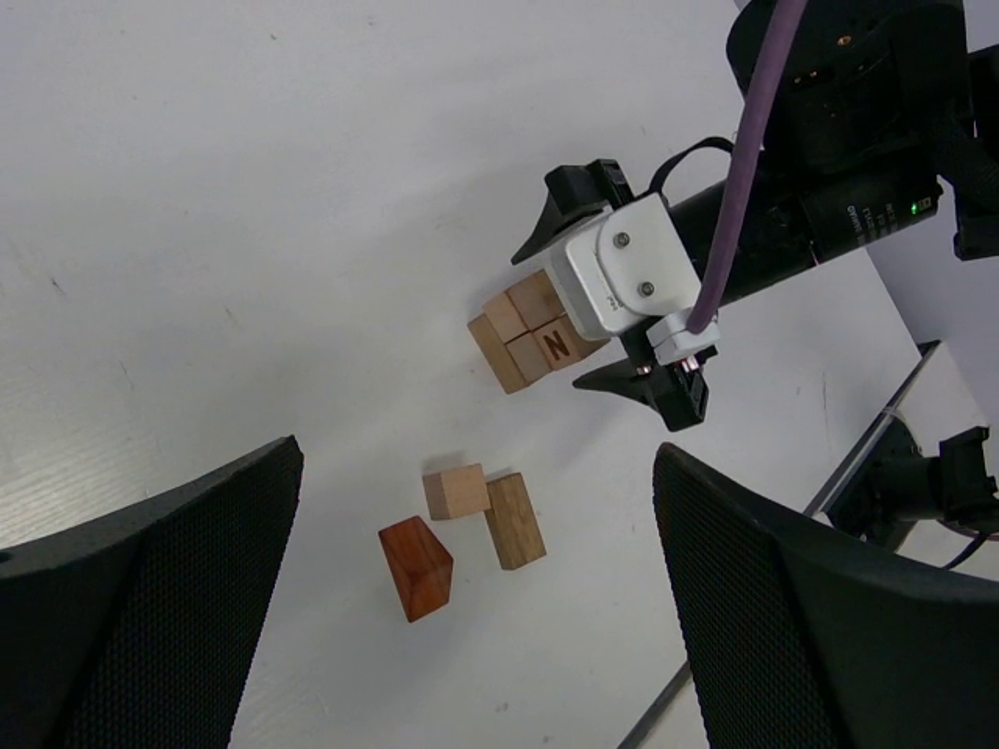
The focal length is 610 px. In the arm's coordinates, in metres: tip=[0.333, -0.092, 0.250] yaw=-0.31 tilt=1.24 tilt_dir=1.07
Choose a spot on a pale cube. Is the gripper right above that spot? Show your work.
Pale cube: at (456, 490)
Spot straight below the gripper: (287, 518)
Offset right in the image ≈ 0.094 m
Offset up in the image ≈ 0.020 m
Image right, in the arm's axes = (cos(yaw), sin(yaw)) = (cos(-0.31), sin(-0.31)) = (0.952, -0.305)
Image up, in the arm's axes = (-sin(yaw), cos(yaw)) = (0.305, 0.952)
Move = offset right × image right + offset up × image up = 0.094 × (0.952, -0.305) + 0.020 × (0.305, 0.952) = (0.096, -0.010) m
New position = tip + move = (0.333, -0.092) + (0.096, -0.010) = (0.429, -0.102) m
Distance to move = √(0.096² + (-0.010)²) = 0.097 m
Lined up (within 0.02 m)? 0.097 ≥ 0.02, so no
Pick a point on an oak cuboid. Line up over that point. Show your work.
Oak cuboid: at (514, 520)
Spot straight below the gripper: (287, 518)
Offset right in the image ≈ 0.145 m
Offset up in the image ≈ 0.006 m
Image right, in the arm's axes = (cos(yaw), sin(yaw)) = (cos(-0.31), sin(-0.31)) = (0.952, -0.305)
Image up, in the arm's axes = (-sin(yaw), cos(yaw)) = (0.305, 0.952)
Move = offset right × image right + offset up × image up = 0.145 × (0.952, -0.305) + 0.006 × (0.305, 0.952) = (0.140, -0.039) m
New position = tip + move = (0.333, -0.092) + (0.140, -0.039) = (0.473, -0.131) m
Distance to move = √(0.140² + (-0.039)²) = 0.145 m
Lined up already (within 0.02 m)? 0.145 ≥ 0.02, so no
